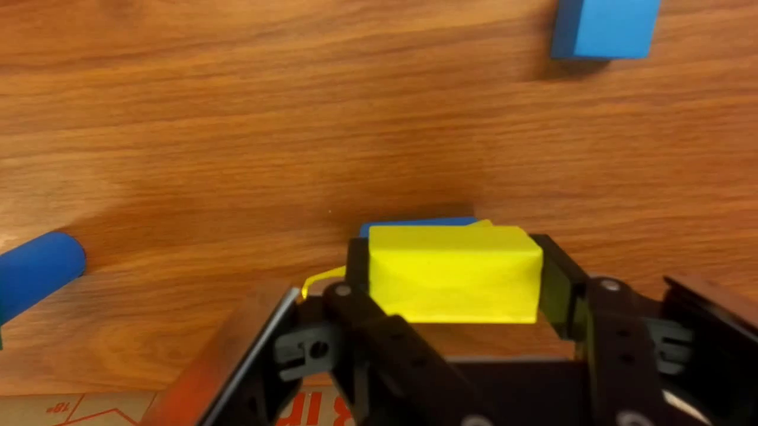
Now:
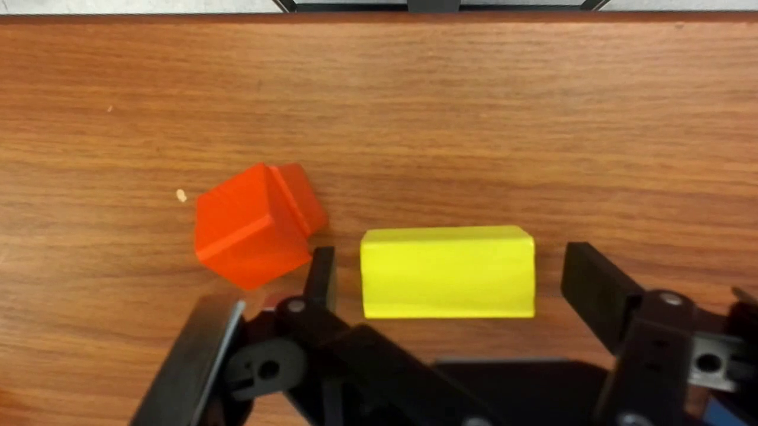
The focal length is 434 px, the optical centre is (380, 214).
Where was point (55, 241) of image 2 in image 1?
out of view
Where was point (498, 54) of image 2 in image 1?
out of view
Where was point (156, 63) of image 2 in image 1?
out of view
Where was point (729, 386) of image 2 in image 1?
on the gripper
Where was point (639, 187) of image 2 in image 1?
out of view
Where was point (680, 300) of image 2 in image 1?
on the gripper
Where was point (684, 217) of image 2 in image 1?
out of view
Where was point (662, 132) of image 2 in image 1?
out of view
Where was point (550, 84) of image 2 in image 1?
out of view
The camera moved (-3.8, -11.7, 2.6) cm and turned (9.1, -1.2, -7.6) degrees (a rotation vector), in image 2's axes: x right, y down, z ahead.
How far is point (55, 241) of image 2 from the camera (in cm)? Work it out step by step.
Same point in image 1: out of view, so can't triangulate
Depth ≈ 20.9 cm
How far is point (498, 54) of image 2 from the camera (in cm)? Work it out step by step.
Same point in image 1: out of view, so can't triangulate
Depth ≈ 17.0 cm
